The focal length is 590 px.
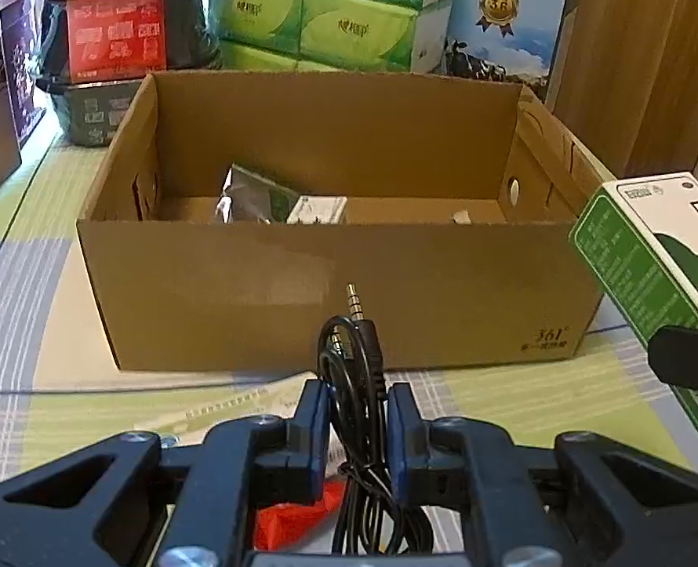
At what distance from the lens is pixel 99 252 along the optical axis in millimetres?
310

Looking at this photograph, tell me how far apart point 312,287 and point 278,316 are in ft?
0.104

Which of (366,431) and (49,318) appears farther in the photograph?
(49,318)

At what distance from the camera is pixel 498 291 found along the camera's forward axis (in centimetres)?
36.1

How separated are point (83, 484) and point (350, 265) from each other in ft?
0.848

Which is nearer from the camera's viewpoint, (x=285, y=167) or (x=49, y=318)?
(x=49, y=318)

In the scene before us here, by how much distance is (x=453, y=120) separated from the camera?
1.662ft

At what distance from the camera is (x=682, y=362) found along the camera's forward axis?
0.157 metres

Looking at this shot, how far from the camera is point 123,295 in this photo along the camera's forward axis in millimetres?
334

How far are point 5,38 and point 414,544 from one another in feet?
1.987

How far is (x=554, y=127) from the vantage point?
0.435 meters

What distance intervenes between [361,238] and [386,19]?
0.310 m

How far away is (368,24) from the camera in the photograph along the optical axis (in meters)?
0.537

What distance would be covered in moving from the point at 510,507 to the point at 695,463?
0.371 metres

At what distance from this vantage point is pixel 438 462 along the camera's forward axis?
99 mm

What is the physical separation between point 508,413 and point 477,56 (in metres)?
0.423

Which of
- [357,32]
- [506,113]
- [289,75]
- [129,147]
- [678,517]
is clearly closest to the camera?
[678,517]

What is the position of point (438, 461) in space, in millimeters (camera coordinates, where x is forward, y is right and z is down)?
(99, 15, 31)

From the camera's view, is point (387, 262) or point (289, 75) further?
point (289, 75)

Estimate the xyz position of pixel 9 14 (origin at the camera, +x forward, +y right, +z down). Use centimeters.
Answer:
(48.7, -35.6, -27.4)

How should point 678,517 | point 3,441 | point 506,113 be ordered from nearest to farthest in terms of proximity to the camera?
point 678,517
point 3,441
point 506,113

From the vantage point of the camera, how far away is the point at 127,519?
76 mm

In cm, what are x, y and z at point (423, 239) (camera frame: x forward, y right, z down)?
(32.5, 4.2, -2.4)
